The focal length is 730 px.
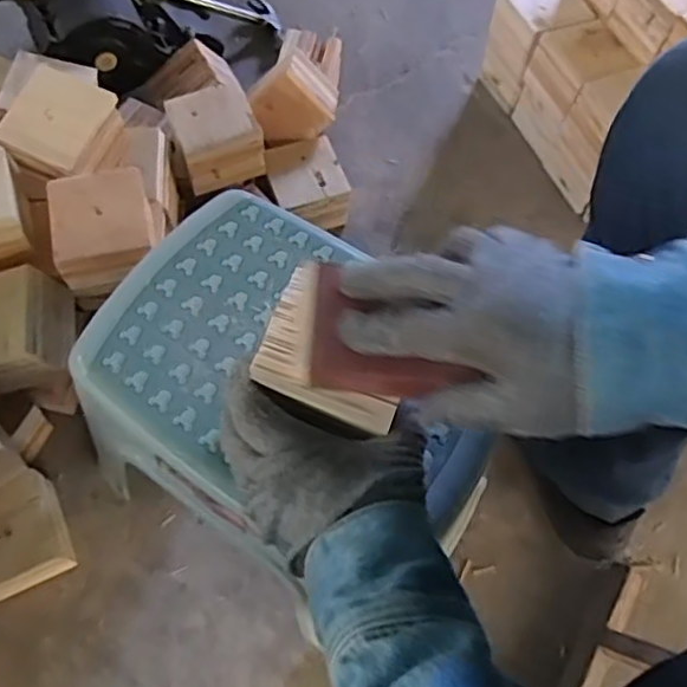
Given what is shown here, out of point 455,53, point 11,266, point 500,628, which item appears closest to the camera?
point 11,266

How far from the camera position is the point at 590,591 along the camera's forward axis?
809mm

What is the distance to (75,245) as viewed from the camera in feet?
2.177

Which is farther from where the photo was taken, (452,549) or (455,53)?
(455,53)

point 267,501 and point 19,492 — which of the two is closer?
point 267,501

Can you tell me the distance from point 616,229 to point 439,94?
0.639 meters

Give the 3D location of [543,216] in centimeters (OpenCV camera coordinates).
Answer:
(27.8, -17.8, 102.0)

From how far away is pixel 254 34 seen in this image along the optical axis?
1.107m

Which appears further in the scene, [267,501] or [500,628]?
[500,628]

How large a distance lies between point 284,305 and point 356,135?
2.137 feet

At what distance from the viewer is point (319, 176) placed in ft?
2.986

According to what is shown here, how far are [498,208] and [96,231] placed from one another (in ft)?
1.861

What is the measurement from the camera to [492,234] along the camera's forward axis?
42.8 cm

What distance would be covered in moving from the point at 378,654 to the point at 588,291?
207mm

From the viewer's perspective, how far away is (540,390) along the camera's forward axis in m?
0.378

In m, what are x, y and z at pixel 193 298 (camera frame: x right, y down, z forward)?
(-0.119, -0.036, 0.576)

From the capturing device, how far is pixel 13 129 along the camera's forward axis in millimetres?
709

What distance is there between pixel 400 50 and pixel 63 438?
748 mm

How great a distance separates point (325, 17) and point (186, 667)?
37.11 inches

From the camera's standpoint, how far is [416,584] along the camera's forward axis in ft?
1.325

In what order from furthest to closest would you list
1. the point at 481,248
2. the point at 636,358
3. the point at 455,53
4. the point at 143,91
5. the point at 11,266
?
the point at 455,53
the point at 143,91
the point at 11,266
the point at 481,248
the point at 636,358

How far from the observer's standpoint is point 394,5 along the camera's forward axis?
1.162 metres

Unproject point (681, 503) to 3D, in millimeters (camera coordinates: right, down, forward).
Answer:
(372, 173, 846)
